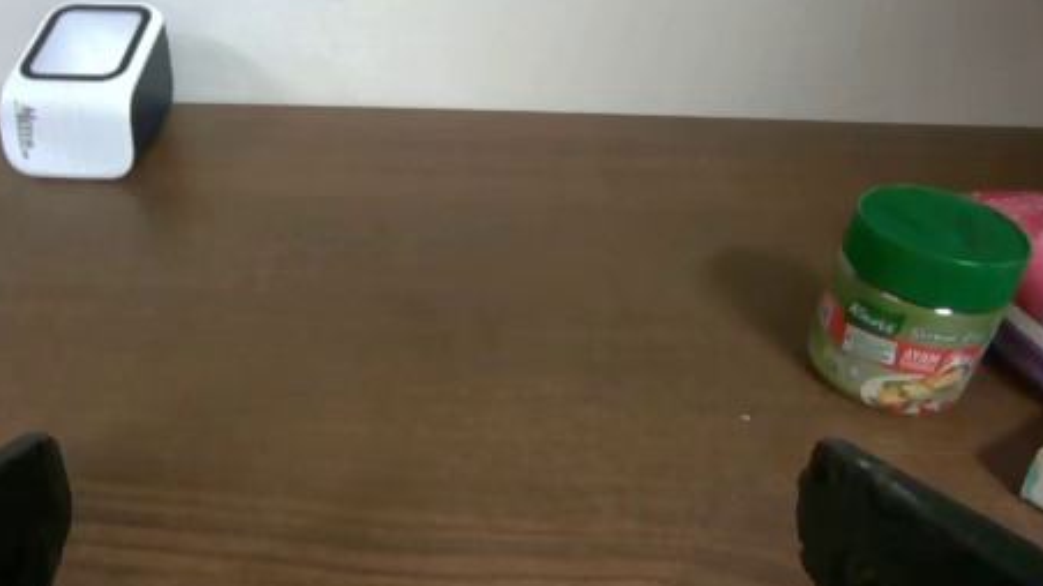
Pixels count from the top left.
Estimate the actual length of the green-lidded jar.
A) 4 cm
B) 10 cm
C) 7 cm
B) 10 cm
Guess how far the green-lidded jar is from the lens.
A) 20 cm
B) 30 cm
B) 30 cm
